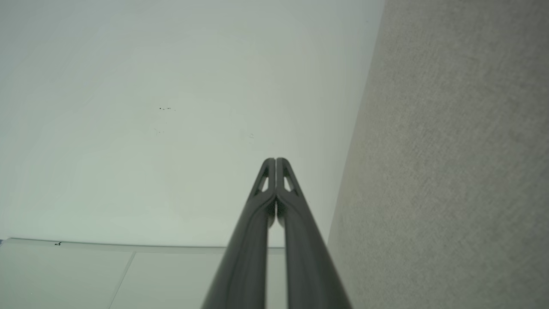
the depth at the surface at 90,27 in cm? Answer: 41.6 centimeters.
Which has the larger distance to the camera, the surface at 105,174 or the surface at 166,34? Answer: The surface at 105,174.
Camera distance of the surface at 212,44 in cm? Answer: 43.8 centimeters.
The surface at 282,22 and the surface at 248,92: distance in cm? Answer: 16.0 centimeters.
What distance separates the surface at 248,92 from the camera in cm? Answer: 48.4 centimeters.
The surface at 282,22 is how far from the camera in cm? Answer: 42.1 centimeters.
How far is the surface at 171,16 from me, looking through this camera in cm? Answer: 41.5 centimeters.
